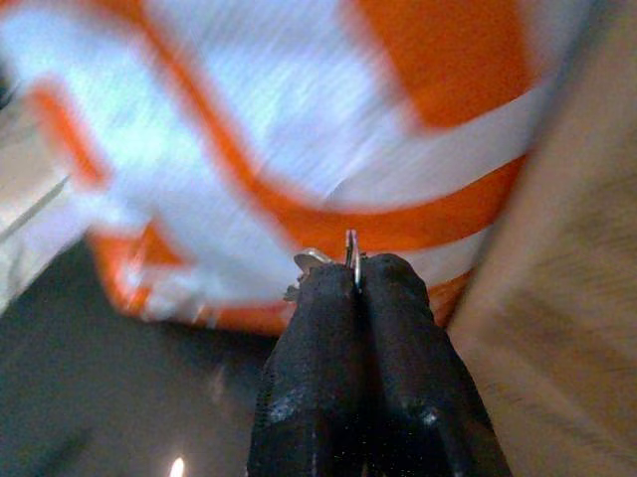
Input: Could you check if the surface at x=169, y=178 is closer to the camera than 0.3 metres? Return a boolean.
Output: True
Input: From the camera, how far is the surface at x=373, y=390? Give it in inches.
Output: 2.4 inches
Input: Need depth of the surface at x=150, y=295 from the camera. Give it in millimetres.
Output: 270 millimetres
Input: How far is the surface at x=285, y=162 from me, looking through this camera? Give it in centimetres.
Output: 15.8 centimetres
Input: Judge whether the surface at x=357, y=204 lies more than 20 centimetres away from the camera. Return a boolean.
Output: False
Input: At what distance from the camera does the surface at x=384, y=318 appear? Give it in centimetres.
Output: 7.0 centimetres
